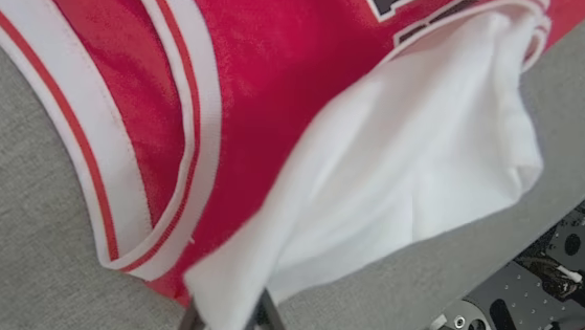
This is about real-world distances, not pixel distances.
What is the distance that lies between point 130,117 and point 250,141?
1.83 inches

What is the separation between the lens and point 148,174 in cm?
18.7

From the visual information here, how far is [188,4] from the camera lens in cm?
18.6

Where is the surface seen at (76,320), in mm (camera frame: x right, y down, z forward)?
(-82, 59, 184)

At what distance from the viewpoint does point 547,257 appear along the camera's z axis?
56.7 centimetres

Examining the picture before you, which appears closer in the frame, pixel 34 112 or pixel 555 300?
pixel 34 112

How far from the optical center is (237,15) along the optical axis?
195 mm

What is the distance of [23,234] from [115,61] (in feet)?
0.23

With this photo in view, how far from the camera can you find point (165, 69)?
0.609 feet

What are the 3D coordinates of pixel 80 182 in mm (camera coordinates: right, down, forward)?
(-76, 6, 179)

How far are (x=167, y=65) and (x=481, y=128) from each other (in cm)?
10.7

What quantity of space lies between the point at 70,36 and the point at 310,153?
102 mm

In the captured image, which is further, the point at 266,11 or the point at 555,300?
the point at 555,300

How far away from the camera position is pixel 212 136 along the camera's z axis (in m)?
0.19

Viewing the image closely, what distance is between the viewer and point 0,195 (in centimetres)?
16.9

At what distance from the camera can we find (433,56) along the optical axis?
5.58 inches

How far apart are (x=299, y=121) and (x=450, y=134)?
79 mm

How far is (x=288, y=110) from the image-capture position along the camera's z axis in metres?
0.21

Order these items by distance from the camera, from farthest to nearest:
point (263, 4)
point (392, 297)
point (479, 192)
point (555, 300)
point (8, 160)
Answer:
point (555, 300)
point (392, 297)
point (263, 4)
point (8, 160)
point (479, 192)

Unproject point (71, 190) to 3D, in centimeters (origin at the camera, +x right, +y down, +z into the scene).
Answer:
(-7.9, 0.9, 17.8)

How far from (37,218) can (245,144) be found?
81 mm

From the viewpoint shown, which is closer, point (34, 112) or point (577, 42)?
point (34, 112)

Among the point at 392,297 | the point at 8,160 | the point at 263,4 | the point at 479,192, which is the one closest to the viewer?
the point at 479,192
